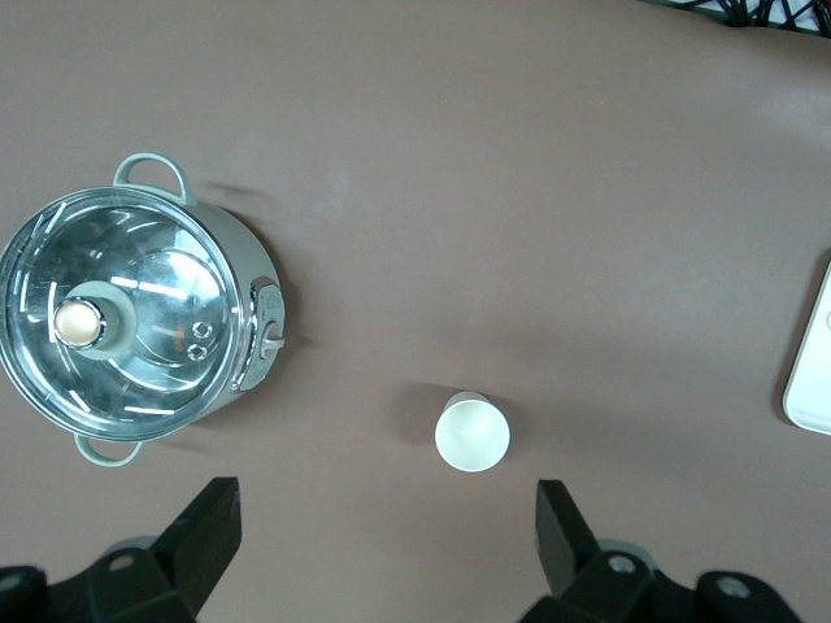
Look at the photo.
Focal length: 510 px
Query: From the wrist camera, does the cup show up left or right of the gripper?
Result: right
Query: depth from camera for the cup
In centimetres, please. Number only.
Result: 52.4
